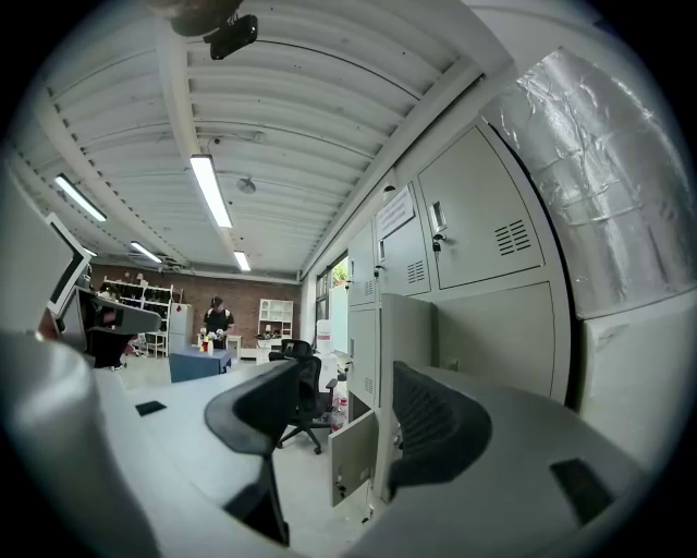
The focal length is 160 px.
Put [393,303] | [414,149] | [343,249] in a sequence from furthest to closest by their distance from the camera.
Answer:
[343,249] → [414,149] → [393,303]

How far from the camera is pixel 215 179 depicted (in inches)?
44.83

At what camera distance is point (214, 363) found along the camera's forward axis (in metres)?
1.64

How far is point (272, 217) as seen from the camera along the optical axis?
2.41 meters

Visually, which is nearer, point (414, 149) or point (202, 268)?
point (414, 149)

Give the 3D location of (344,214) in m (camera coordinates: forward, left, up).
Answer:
(2.097, 0.009, 0.903)

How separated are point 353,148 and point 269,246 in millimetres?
2756

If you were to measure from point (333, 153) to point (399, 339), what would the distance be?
1.83m

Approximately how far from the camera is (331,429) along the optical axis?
4.554ft

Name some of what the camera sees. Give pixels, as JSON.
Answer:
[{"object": "tall open door", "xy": [405, 360]}]

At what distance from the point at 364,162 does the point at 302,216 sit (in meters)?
1.29

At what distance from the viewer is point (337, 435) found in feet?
1.51

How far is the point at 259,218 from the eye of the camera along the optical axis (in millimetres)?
2408

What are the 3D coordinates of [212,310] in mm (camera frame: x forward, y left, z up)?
(2273, 2185, -464)

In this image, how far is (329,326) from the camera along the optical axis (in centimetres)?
214.0

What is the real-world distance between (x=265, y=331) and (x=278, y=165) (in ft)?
13.91

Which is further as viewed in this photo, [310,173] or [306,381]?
[310,173]

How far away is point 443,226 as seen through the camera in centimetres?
41.4
